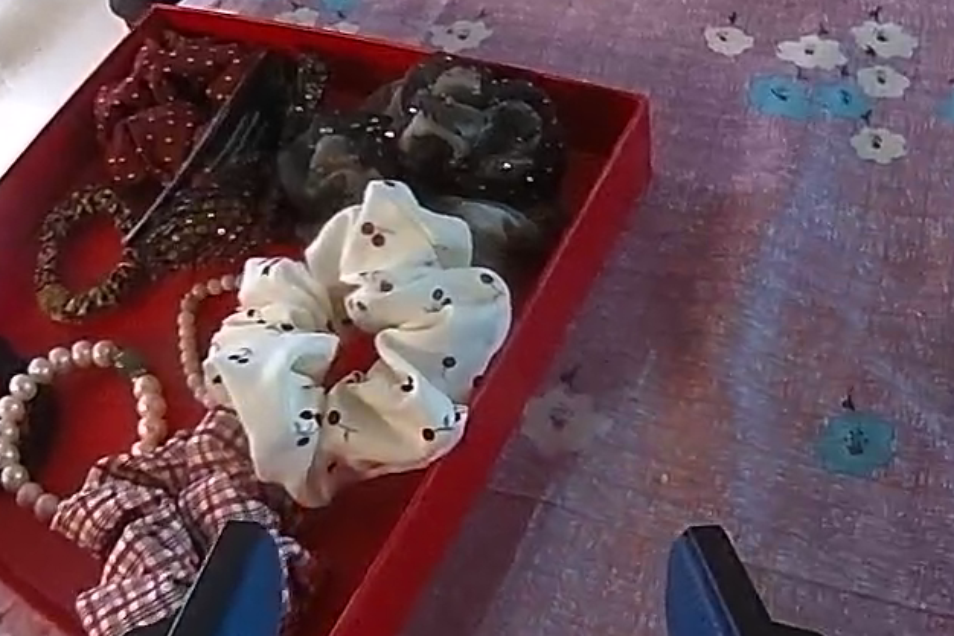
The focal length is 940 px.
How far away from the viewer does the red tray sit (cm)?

about 23.0 cm

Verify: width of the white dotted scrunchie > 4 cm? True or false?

true

